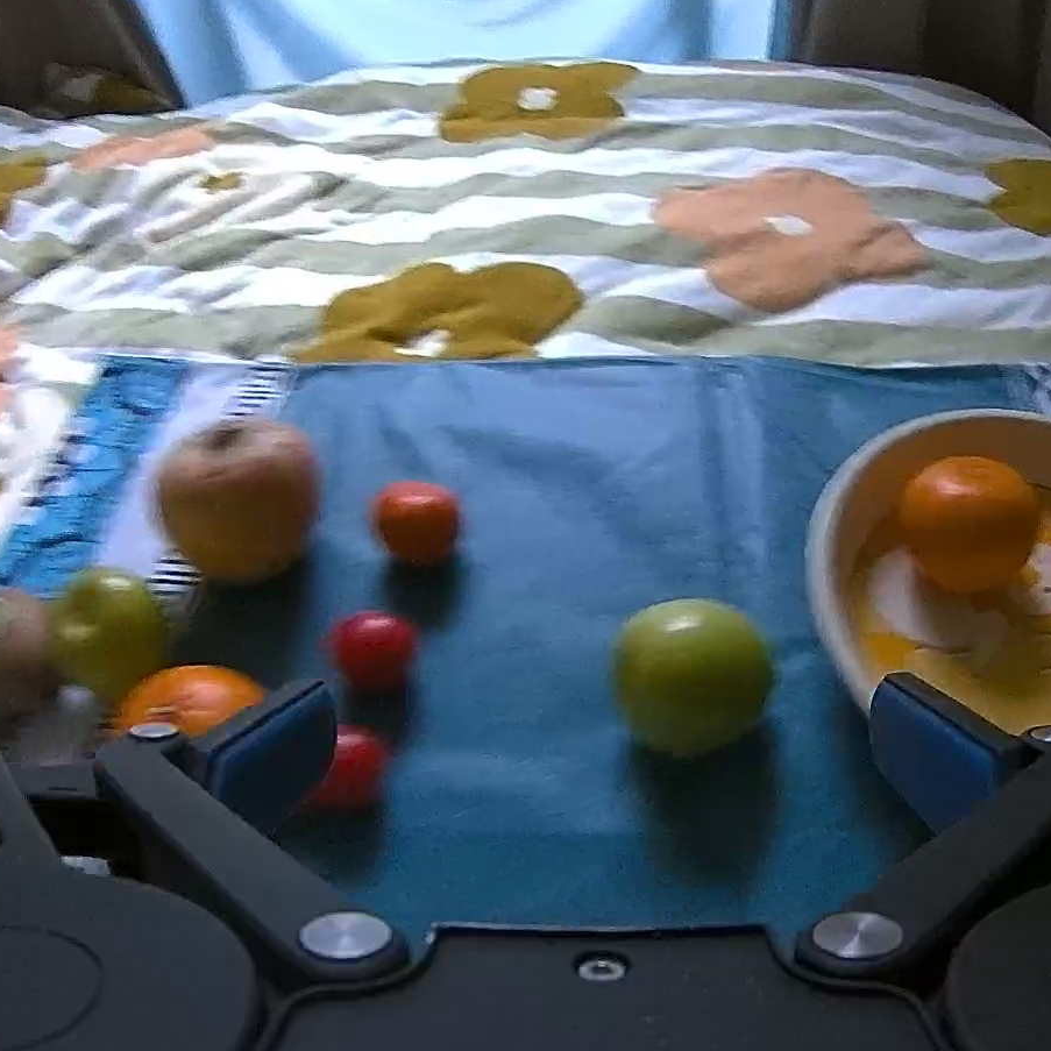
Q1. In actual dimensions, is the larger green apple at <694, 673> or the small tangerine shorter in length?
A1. The small tangerine.

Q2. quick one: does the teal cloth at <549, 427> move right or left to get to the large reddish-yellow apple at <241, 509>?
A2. Left.

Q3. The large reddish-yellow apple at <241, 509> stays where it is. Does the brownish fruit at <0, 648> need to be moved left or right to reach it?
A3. Right.

